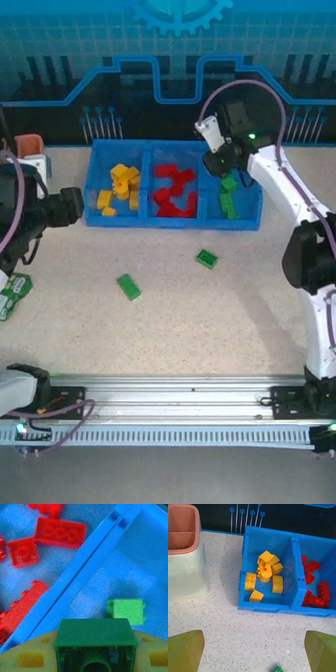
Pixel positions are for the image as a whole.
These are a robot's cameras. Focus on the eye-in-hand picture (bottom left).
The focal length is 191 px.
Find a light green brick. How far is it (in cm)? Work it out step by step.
Location: (125, 610)
Opposite edges: (107, 612), (144, 612)
Apparent size = 144 - 107 = 37 px
Physical size ≈ 4.8 cm
Depth = focal length · physical size / apparent size = 191 · 4.8 / 37 = 24.8 cm
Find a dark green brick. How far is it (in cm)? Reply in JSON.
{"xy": [95, 654], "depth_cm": 7.3}
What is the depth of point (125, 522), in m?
0.171
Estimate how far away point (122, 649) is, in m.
0.073
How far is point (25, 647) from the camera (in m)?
0.072
